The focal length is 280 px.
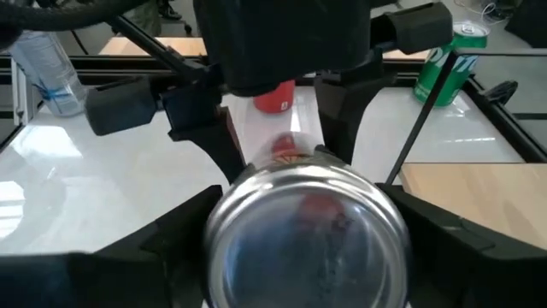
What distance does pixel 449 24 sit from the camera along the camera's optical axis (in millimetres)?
131

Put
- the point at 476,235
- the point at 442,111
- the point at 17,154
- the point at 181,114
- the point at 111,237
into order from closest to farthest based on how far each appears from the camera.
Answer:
the point at 476,235 < the point at 181,114 < the point at 111,237 < the point at 17,154 < the point at 442,111

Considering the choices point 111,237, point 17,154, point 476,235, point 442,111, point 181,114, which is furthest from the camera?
point 442,111

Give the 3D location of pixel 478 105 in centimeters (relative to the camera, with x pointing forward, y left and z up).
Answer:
(46.7, -35.3, 7.9)

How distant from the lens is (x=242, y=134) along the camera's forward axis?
1.343 ft

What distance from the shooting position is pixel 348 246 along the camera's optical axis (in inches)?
2.72

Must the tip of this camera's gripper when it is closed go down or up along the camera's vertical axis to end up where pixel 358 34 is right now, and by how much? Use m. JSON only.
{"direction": "up", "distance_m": 0.052}

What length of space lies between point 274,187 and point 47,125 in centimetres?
48.9

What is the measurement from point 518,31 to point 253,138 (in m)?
3.480

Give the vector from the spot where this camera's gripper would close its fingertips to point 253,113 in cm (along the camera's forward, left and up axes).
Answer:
(33.6, 4.0, 8.1)

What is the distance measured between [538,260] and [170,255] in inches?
2.82

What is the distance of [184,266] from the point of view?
7.0 cm

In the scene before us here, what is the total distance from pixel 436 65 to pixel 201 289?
0.472m

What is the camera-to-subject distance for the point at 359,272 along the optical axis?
2.74 inches

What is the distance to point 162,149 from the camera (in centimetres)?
38.5

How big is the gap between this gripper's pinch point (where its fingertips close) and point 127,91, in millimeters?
86

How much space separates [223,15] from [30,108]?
0.502 metres

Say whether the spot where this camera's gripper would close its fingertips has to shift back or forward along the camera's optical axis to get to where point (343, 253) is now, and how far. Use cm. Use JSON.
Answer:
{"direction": "back", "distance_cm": 4.0}

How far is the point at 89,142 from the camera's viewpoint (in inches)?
15.44

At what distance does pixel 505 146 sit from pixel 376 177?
21.6 cm

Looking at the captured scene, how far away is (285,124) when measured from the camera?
16.82 inches

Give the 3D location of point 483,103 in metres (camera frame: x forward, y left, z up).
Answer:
(0.461, -0.356, 0.082)

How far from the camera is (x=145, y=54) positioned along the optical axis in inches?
21.08

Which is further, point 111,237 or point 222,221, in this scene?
point 111,237

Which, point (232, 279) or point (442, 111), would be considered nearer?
point (232, 279)

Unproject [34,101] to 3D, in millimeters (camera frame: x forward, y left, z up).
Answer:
(430, 375, 80)

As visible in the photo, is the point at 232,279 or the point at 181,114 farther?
the point at 181,114
